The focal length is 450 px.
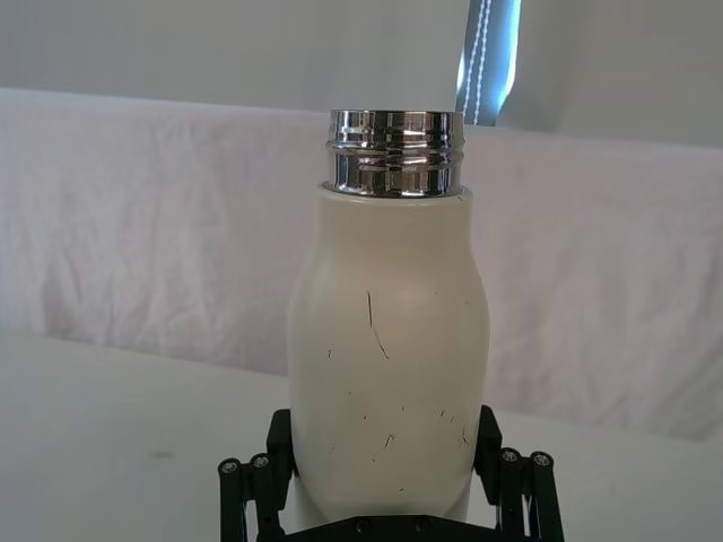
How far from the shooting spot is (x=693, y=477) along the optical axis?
0.42 metres

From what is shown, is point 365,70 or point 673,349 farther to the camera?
point 365,70

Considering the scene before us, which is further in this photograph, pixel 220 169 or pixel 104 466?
pixel 220 169

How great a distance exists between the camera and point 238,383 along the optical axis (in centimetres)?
51.4

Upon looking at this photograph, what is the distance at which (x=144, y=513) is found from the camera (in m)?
0.33

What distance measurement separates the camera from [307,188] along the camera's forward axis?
53.8 cm

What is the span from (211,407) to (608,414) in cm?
47.7

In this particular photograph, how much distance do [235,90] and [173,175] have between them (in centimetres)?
31.0

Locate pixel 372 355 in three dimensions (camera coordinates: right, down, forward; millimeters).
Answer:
(2, 22, 127)

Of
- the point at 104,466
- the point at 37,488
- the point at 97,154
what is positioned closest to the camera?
the point at 37,488

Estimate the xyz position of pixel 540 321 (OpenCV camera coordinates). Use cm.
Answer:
(21.3, 5.3, 53.9)

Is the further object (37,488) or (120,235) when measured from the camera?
(120,235)

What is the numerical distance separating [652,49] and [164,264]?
2.582ft

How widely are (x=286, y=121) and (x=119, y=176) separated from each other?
238 millimetres

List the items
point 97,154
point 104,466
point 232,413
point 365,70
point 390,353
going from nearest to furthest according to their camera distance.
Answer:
point 390,353, point 104,466, point 232,413, point 97,154, point 365,70

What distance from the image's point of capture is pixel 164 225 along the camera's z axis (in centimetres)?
58.1

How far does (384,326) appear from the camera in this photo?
125 millimetres

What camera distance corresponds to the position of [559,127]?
72.3 cm

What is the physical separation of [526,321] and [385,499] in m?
0.44

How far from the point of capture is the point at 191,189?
562 millimetres

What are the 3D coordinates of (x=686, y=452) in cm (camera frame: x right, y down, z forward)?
(33.4, 18.2, 45.8)

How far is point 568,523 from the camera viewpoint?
1.163ft

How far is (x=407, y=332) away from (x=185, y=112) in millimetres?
527
